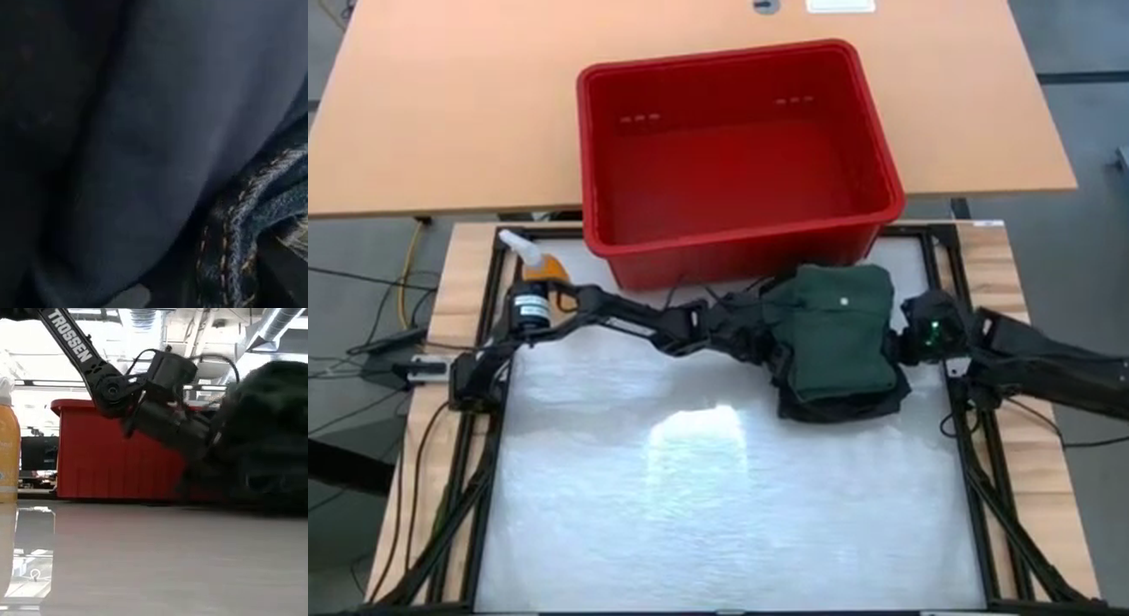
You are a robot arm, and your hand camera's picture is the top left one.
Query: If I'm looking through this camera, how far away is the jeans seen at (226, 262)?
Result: roughly 0.079 m
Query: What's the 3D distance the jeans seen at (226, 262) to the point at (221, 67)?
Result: roughly 0.038 m
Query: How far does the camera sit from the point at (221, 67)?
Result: roughly 0.077 m
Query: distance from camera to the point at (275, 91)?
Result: roughly 0.083 m
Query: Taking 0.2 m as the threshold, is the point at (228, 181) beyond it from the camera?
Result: no
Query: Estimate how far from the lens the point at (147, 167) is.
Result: roughly 0.080 m
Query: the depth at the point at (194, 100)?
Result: roughly 0.078 m
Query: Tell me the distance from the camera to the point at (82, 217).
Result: roughly 0.082 m
